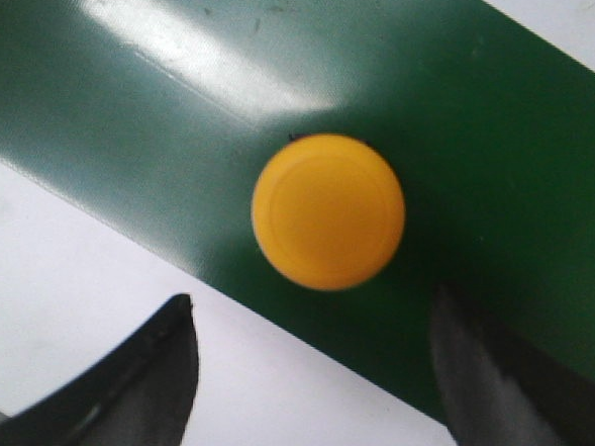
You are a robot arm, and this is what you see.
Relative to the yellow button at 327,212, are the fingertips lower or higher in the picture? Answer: In the picture, the fingertips appear lower than the yellow button at 327,212.
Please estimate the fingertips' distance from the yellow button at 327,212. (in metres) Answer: The fingertips are 0.032 metres from the yellow button at 327,212.
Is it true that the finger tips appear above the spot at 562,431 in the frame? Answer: Yes.
